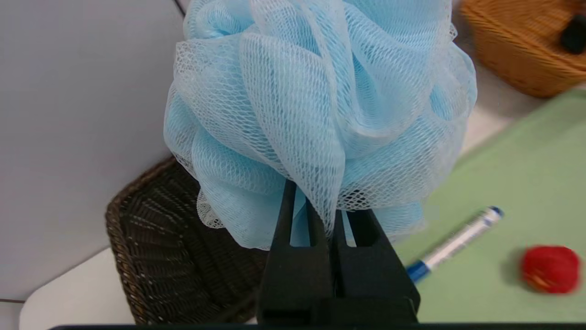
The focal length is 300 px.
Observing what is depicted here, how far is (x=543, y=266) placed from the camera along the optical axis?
27.4cm

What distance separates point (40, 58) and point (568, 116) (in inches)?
22.24

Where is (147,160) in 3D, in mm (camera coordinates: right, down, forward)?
(-171, -8, 346)

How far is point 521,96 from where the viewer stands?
40.3 cm

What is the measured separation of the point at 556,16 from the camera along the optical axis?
0.449m

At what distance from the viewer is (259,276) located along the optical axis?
0.352 m

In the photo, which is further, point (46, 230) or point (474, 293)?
point (46, 230)

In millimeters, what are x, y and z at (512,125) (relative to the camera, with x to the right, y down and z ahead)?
(284, -54, 377)

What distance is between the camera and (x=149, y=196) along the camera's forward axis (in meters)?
0.344

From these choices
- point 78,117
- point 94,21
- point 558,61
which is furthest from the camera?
point 558,61

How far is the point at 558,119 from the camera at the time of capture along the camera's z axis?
373mm

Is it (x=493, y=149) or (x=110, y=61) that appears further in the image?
(x=493, y=149)

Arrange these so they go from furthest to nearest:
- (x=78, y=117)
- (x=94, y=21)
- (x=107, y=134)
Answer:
(x=107, y=134)
(x=78, y=117)
(x=94, y=21)

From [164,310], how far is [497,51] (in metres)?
0.499

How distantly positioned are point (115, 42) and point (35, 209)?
0.708 feet

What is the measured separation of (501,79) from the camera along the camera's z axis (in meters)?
0.424

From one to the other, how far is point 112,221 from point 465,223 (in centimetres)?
39.2

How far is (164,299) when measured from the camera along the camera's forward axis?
0.956 ft

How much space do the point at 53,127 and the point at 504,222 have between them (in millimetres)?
470

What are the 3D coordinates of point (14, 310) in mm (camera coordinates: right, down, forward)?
(-381, 196, 403)

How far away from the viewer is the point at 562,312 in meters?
0.280

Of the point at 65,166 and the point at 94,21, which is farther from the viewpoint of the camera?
the point at 65,166

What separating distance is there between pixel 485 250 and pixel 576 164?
0.511 feet
